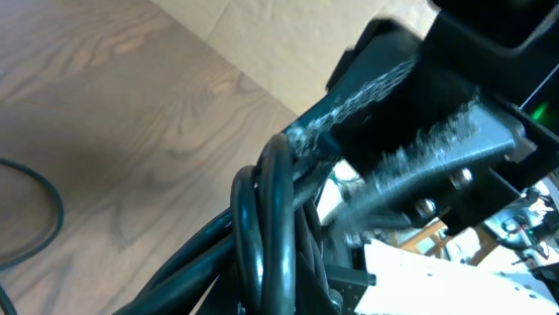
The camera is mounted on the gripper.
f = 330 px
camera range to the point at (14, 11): 48.5 cm.
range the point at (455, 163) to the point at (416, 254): 27.5 cm.
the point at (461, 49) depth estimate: 14.6 cm.
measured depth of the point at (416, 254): 35.4 cm.
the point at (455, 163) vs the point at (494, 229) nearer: The point at (455, 163).
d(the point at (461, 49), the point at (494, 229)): 176.5 cm.
